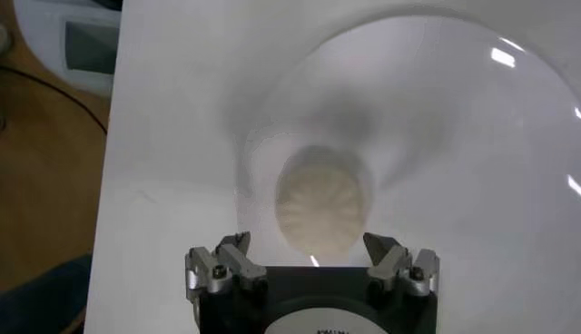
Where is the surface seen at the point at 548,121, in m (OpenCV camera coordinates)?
(0.224, -0.043, 0.263)

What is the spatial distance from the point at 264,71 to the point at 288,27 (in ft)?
0.151

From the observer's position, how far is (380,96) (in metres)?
0.272

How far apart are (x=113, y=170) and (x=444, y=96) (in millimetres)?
318

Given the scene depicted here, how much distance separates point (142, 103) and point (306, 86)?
0.158 m

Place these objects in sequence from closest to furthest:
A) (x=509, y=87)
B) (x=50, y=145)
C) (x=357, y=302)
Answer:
(x=357, y=302), (x=509, y=87), (x=50, y=145)

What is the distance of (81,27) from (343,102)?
35.20 inches

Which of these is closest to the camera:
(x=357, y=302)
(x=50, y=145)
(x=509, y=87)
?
(x=357, y=302)

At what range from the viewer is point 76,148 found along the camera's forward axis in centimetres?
112.7

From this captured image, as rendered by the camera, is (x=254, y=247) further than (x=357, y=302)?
Yes

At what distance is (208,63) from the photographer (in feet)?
0.933

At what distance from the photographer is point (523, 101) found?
0.264 metres

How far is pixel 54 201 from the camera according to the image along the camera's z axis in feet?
3.780

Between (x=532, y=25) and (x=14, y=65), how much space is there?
4.981ft

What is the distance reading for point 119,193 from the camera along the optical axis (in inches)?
11.43

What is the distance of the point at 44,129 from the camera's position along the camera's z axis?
1136 mm

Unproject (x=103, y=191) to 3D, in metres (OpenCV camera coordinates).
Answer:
(-0.184, 0.020, 0.290)

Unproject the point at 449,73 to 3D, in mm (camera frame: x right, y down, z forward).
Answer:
(139, -86, 267)

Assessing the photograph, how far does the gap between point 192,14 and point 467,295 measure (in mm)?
370

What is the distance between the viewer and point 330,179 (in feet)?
0.903

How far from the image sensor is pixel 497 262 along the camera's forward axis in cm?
27.7

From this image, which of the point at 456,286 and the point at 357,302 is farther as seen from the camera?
the point at 456,286

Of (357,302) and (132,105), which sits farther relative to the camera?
(132,105)
